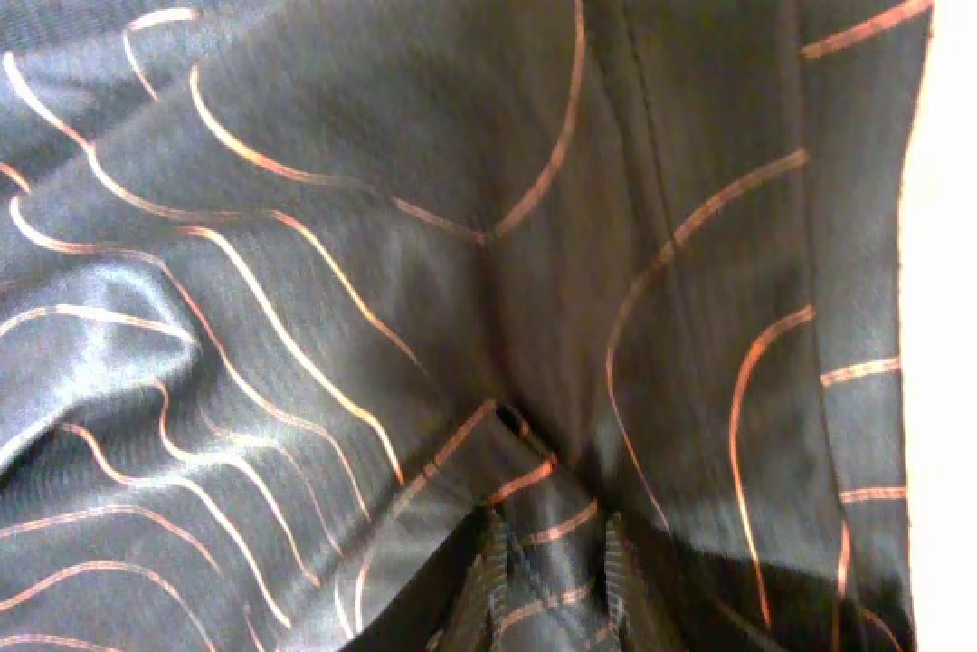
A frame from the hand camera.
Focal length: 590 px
**my fingertips and the dark garment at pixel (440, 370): how far apart? Give it in cm. Round it.**
3 cm

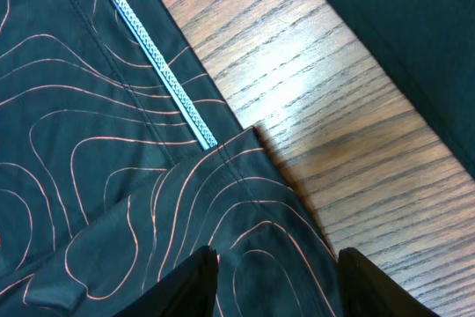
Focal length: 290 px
**my fingertips and the dark garment at pixel (465, 52): how far apart? Give it in cm. Round it.**
12 cm

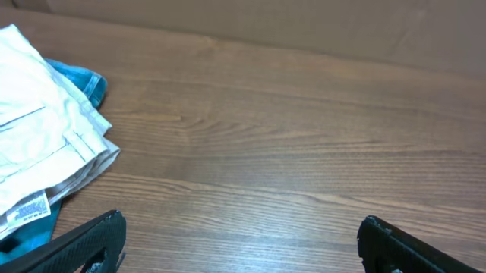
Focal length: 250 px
**my fingertips and the cloth at pixel (58, 152): how far apart? Give it in cm. Round it.**
30 cm

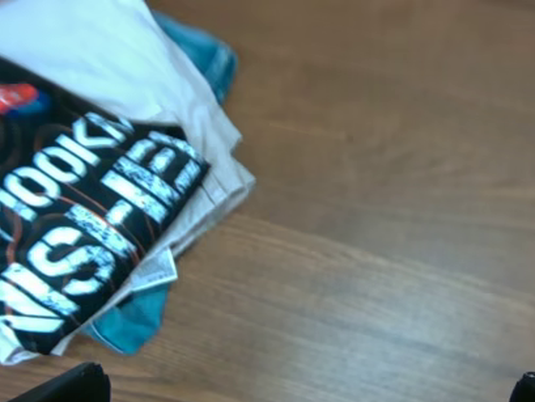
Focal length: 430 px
**my fingertips and the cloth at pixel (103, 51): how far apart? Give it in cm. Round it.**
37 cm

